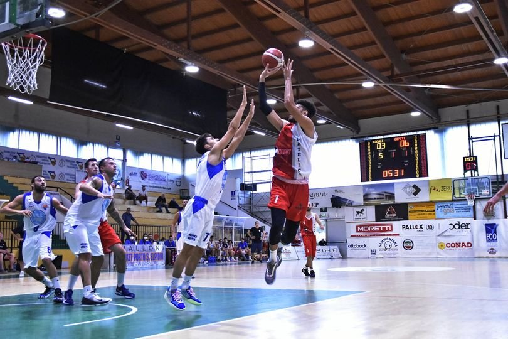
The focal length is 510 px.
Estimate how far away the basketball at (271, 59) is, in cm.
619.5
